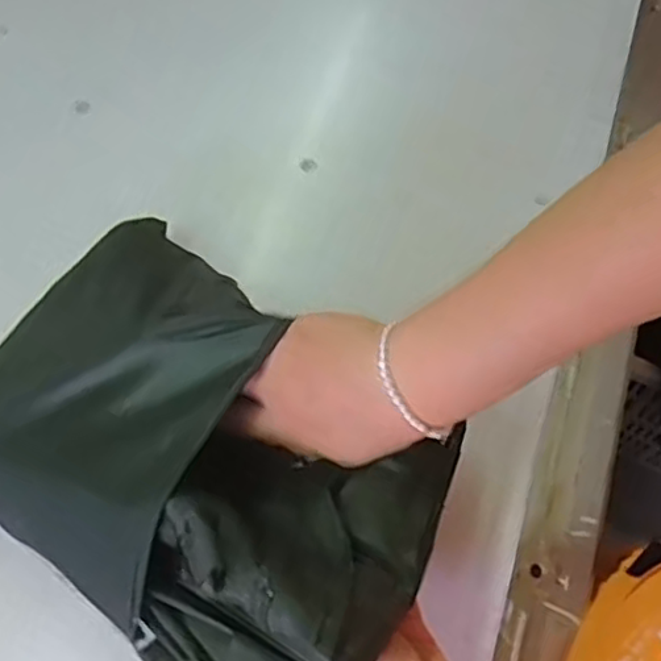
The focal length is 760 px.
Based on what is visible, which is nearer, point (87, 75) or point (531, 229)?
point (531, 229)

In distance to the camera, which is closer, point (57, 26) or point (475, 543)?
point (475, 543)

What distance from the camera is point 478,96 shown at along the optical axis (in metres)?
0.71

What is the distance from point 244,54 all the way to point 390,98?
0.14m

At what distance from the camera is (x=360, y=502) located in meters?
0.41

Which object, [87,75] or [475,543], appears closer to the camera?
[475,543]

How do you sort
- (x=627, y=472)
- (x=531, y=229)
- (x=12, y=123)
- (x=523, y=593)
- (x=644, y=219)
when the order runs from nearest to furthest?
(x=644, y=219) < (x=531, y=229) < (x=523, y=593) < (x=12, y=123) < (x=627, y=472)

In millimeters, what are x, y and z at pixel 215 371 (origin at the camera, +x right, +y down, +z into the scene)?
(-61, 22, 402)

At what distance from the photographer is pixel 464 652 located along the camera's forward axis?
0.48m

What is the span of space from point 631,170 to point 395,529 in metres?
0.21

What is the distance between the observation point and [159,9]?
74.4 cm

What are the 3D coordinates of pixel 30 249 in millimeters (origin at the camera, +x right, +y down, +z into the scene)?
(-251, -68, 635)

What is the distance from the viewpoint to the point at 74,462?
0.40 meters

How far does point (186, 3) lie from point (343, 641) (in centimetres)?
63.1

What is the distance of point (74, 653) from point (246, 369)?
226 mm

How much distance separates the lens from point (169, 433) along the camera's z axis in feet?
1.29

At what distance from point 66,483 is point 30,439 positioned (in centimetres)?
3.4

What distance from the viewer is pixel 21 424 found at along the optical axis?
424 mm

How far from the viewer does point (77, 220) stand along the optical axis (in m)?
0.65

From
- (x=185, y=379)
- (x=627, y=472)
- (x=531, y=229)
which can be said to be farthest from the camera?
(x=627, y=472)

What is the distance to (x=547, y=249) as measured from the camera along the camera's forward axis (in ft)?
1.06

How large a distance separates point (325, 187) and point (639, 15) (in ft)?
1.23

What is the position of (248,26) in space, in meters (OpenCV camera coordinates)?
(-0.079, -0.290, 0.719)
